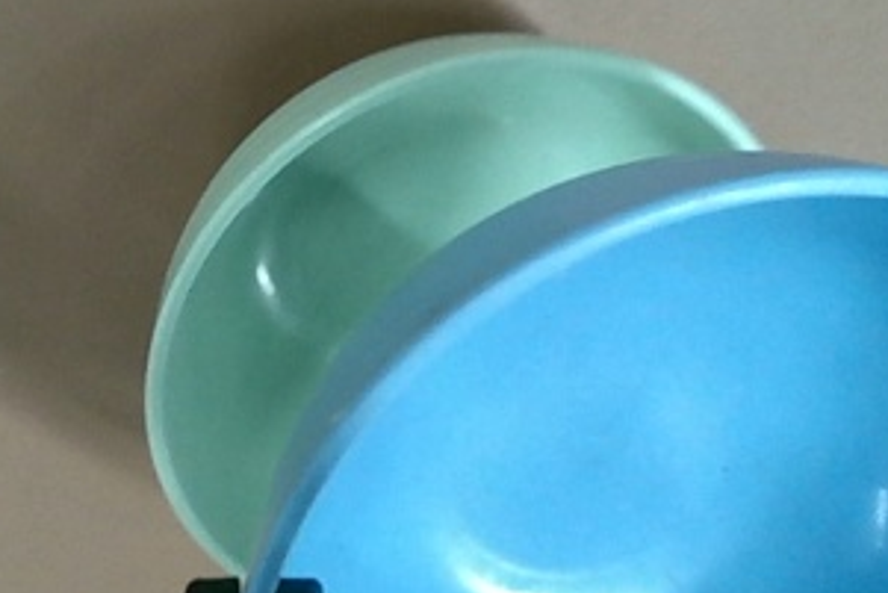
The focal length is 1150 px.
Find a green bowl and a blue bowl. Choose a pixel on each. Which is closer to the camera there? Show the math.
Green bowl: pixel (429, 134), depth ≈ 24.4 cm
Blue bowl: pixel (771, 479), depth ≈ 17.5 cm
Compare the depths: 17.5 < 24.4
Closer: blue bowl
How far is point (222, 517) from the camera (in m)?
0.235
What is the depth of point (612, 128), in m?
0.233
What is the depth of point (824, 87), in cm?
28.3
